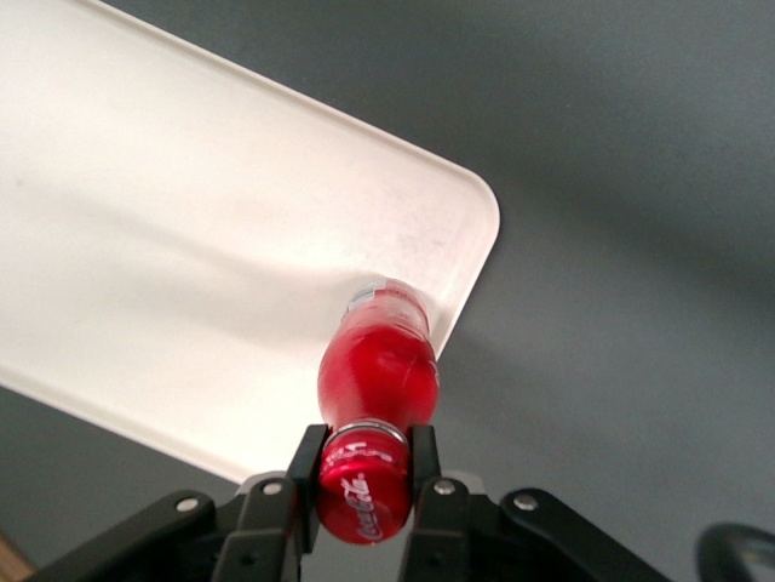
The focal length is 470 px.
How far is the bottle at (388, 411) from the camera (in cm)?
17.4
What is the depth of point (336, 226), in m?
0.30
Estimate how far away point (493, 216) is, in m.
0.30
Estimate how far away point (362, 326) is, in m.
0.19
